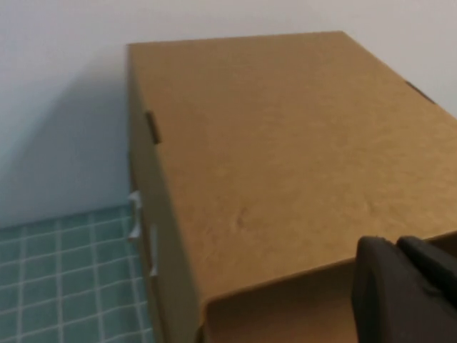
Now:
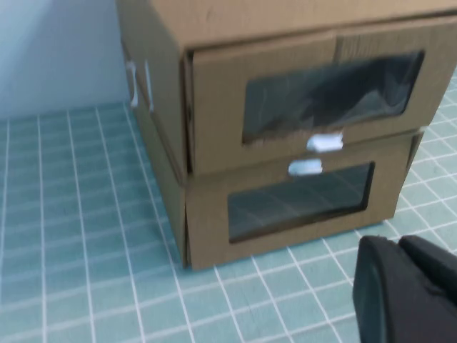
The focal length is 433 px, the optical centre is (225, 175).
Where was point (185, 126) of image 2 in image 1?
out of view
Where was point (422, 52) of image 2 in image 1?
out of view
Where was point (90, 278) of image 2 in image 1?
out of view
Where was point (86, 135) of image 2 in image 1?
[75, 259]
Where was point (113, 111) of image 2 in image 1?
[108, 225]
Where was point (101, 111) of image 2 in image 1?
[96, 223]
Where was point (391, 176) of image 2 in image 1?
out of view
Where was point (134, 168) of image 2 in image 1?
[128, 310]
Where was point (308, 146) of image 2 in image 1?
out of view
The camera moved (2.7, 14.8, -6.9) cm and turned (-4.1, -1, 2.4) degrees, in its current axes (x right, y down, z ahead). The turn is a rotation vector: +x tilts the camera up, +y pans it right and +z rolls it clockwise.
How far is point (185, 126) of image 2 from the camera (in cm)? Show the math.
Match in image 1: out of view, so can't triangulate
Estimated depth ≈ 37.9 cm
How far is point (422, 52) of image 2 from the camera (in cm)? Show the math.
Match in image 1: out of view, so can't triangulate
Estimated depth ≈ 40.3 cm
